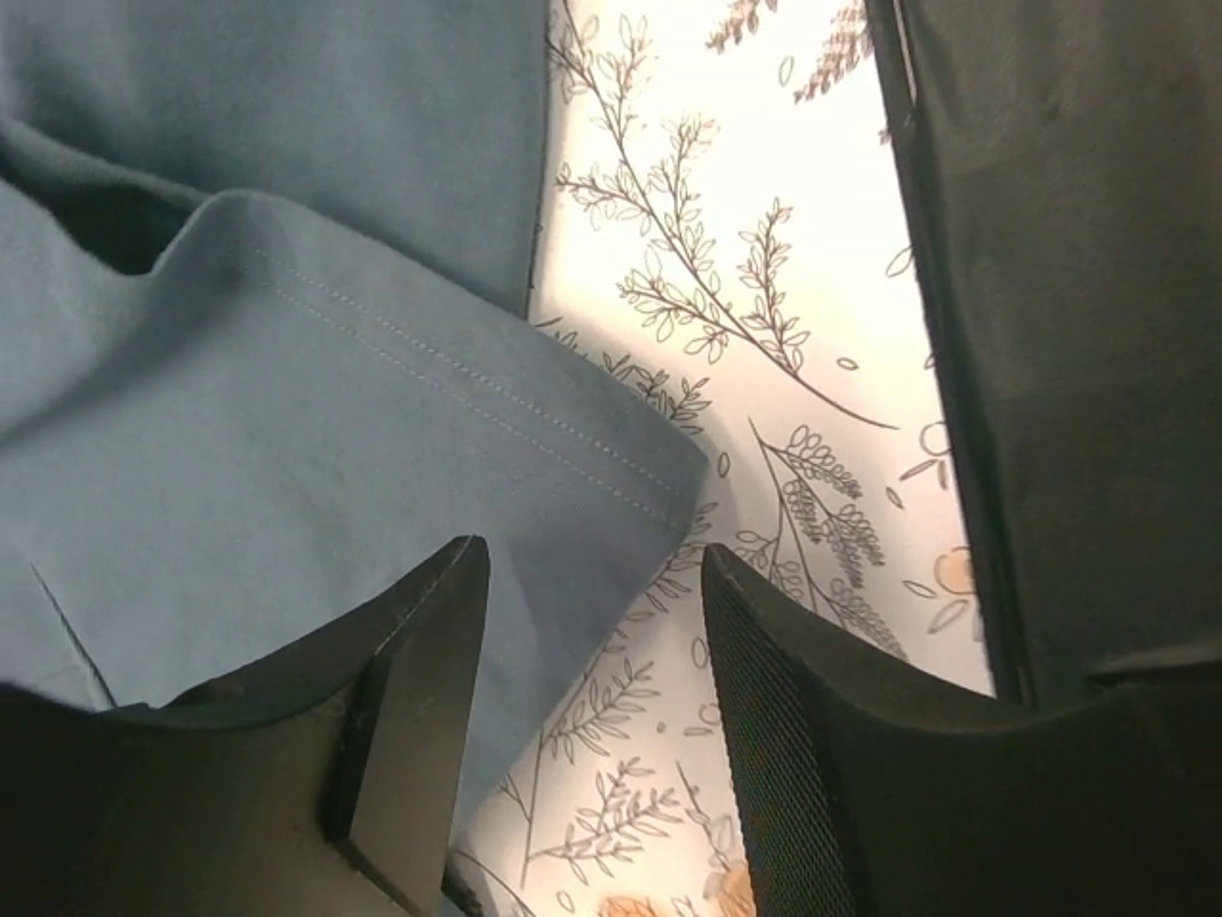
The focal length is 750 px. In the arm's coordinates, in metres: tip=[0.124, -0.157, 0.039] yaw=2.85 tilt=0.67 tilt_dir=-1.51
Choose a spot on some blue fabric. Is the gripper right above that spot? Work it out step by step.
Blue fabric: pixel (260, 409)
Where the gripper would land: (605, 535)
Offset right in the image ~ -0.084 m
Offset up in the image ~ 0.024 m
Image right, in the arm's axes = (cos(yaw), sin(yaw)) = (cos(2.85), sin(2.85)) = (-0.958, 0.287)
Image up, in the arm's axes = (-sin(yaw), cos(yaw)) = (-0.287, -0.958)
Move = offset right * image right + offset up * image up = -0.084 * (-0.958, 0.287) + 0.024 * (-0.287, -0.958) = (0.074, -0.047) m
Target = tip + move = (0.124, -0.157) + (0.074, -0.047) = (0.198, -0.204) m
Distance to move = sqrt(0.074**2 + (-0.047)**2) = 0.088 m
Lined up (within 0.02 m)? 0.088 >= 0.02, so no
